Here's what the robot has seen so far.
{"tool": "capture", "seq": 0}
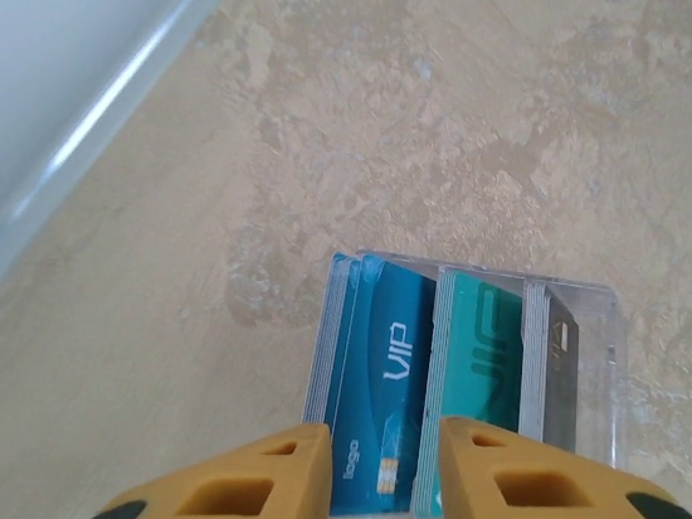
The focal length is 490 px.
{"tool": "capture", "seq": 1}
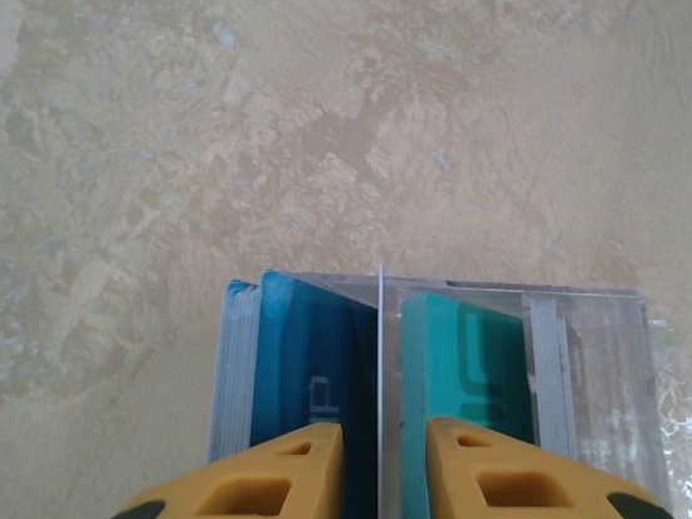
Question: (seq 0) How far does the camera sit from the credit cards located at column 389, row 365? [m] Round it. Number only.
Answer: 0.18

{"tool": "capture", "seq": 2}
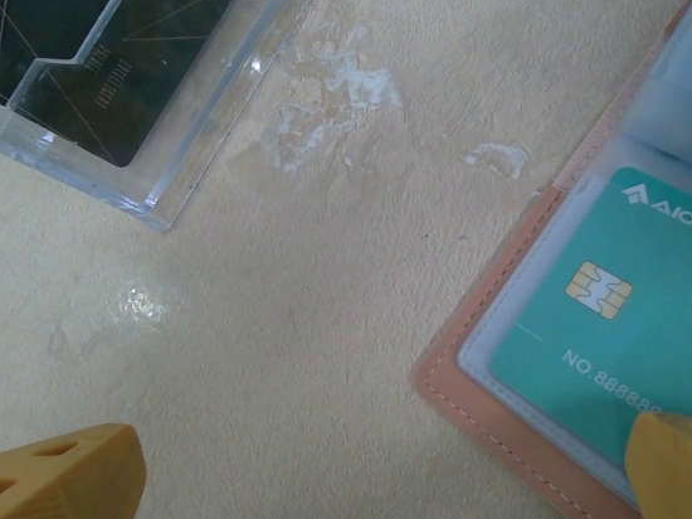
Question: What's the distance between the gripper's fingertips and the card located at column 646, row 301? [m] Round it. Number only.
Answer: 0.06

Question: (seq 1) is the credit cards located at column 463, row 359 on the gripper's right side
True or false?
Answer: True

